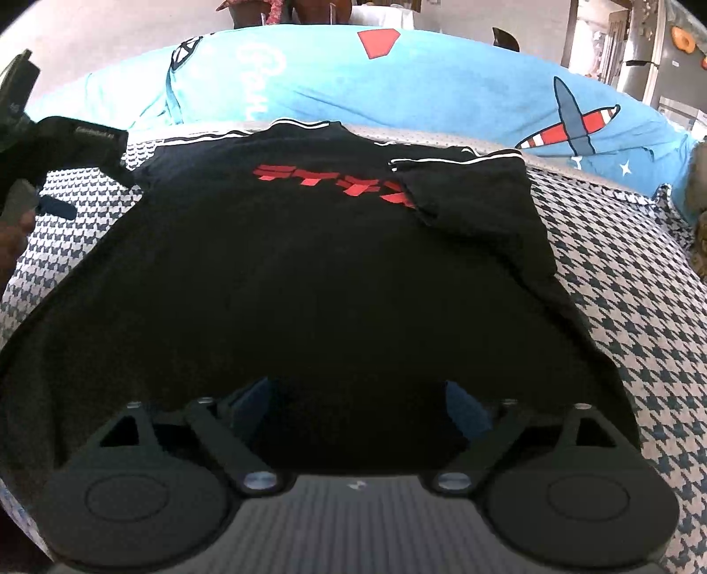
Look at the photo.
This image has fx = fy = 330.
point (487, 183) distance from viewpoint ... 27.4 centimeters
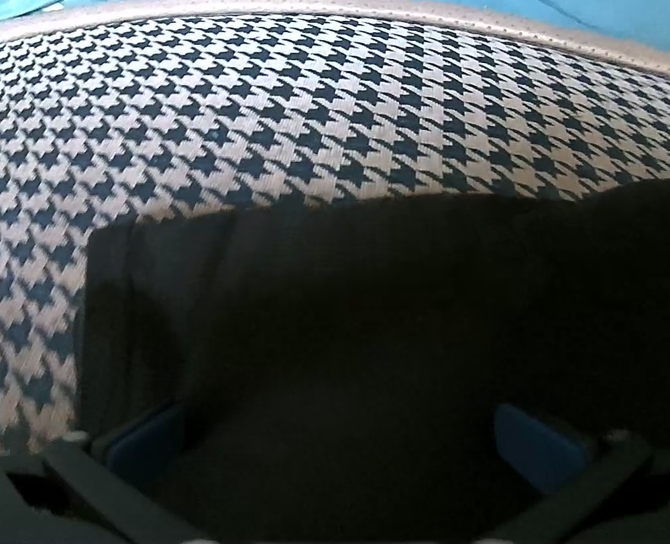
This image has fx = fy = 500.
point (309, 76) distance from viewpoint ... 28.2 centimeters
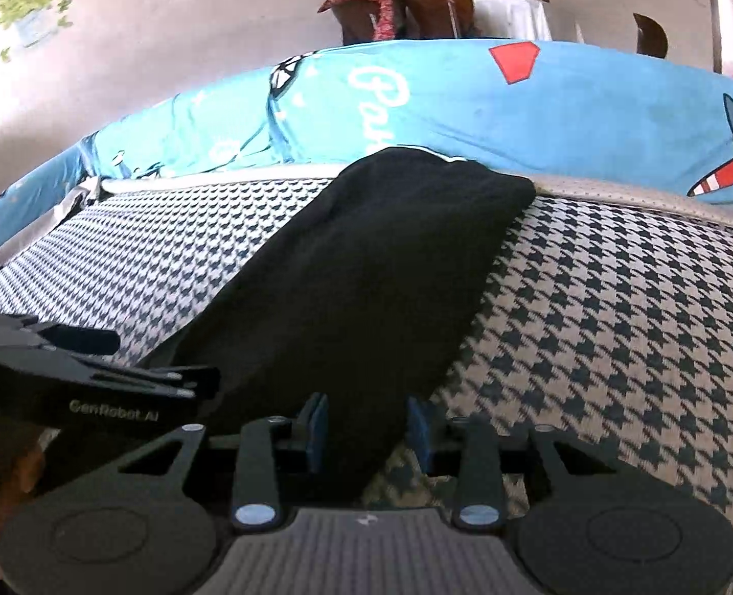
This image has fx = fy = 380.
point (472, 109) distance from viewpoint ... 38.6 centimeters
